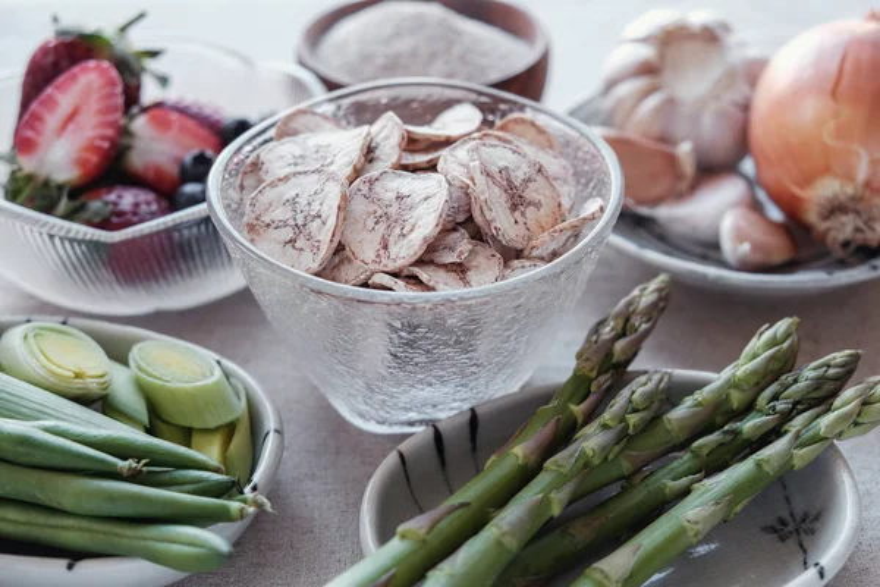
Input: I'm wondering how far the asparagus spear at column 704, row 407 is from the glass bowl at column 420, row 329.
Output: 75 mm
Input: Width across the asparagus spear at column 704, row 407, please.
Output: 11 mm
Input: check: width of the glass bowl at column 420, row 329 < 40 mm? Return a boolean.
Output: false
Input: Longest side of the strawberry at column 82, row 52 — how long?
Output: 43 mm
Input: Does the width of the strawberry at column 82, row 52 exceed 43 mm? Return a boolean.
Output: false
